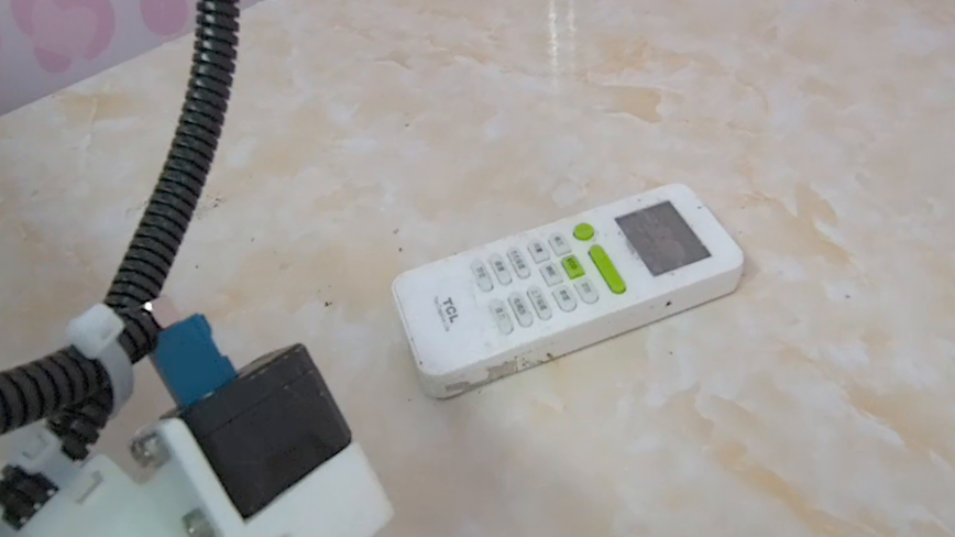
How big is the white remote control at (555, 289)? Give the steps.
Real size ≈ 13.9 cm
Opposite edges: (408, 340), (726, 232)
Size in pixels = √((726 - 408)² + (340 - 232)²) = 336 px
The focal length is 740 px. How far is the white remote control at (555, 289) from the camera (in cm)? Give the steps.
Distance = focal length · real size / size in pixels = 740 · 13.9 / 336 = 30.6 cm
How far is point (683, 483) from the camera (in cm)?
25.6
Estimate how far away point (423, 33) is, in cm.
46.4
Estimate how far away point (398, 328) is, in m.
0.312
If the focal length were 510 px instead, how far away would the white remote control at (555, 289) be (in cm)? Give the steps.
Distance = focal length · real size / size in pixels = 510 · 13.9 / 336 = 21.1 cm
